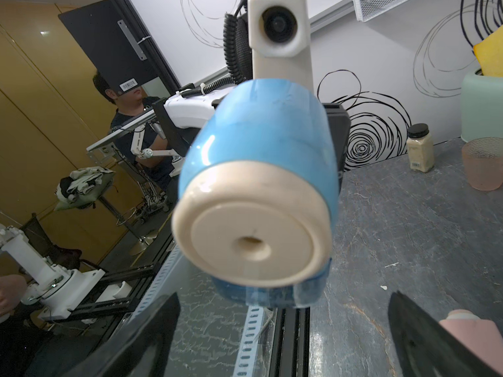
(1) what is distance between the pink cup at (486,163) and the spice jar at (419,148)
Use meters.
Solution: Approx. 0.130 meters
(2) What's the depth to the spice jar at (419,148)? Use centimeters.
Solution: Approx. 51.5 centimeters
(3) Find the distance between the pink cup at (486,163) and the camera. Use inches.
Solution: Approx. 15.9 inches
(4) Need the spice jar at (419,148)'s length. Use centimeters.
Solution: Approx. 11.5 centimeters
